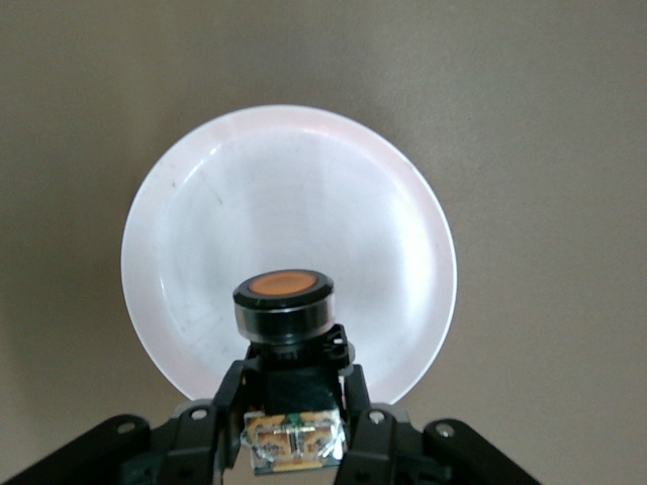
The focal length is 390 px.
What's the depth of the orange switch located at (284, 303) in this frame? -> Somewhere near 12.9 centimeters.
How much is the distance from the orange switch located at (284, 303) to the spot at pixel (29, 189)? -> Around 20.5 centimeters.
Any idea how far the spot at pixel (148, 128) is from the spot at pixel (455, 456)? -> It's about 22.0 centimeters.
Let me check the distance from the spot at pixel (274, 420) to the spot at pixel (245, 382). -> I'd say 1.9 centimeters.
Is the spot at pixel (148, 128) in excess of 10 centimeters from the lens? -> Yes.
